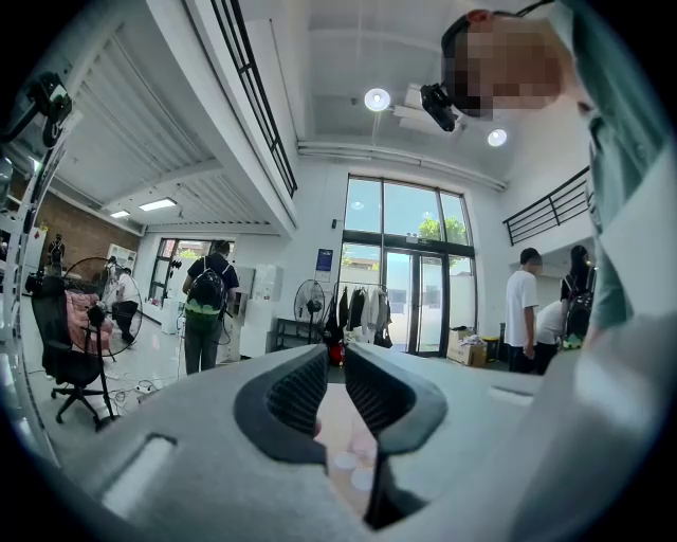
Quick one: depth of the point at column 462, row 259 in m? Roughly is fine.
3.5 m
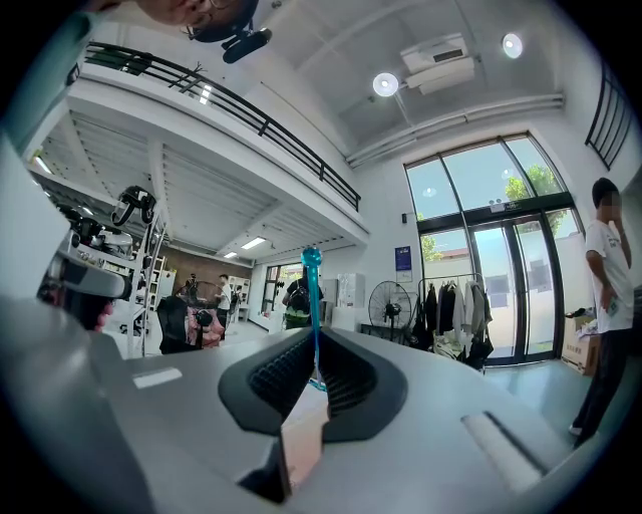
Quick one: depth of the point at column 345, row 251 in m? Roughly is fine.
3.6 m
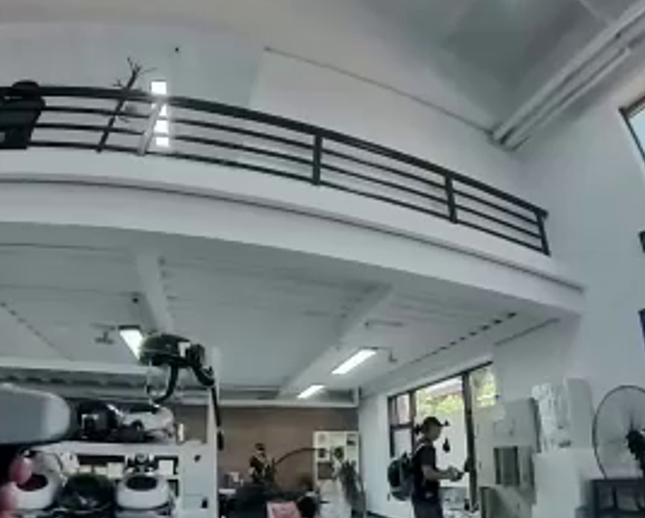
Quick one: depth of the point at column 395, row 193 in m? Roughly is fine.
3.3 m
